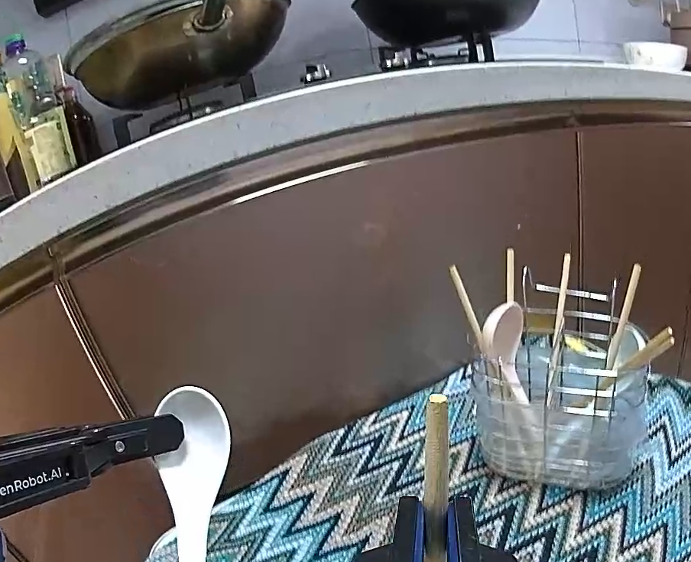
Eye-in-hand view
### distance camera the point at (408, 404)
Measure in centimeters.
Approximately 50.6 cm.

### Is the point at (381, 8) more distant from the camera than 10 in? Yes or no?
yes

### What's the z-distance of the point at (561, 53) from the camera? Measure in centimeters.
The depth is 107.8 cm.

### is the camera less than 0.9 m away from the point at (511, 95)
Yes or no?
yes

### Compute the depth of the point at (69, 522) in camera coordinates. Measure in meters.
Around 0.441 m.

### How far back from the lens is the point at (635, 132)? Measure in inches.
Looks like 20.8 in.

